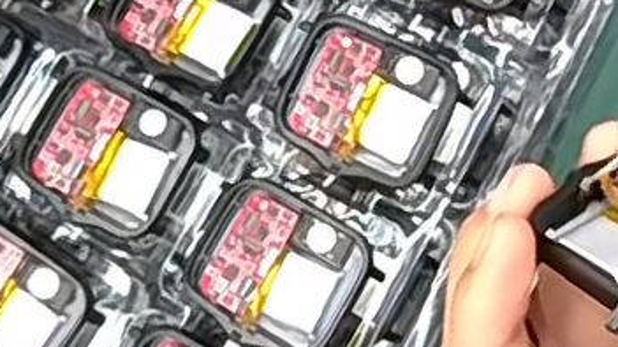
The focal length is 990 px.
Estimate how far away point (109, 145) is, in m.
0.268
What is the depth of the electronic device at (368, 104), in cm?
26.4
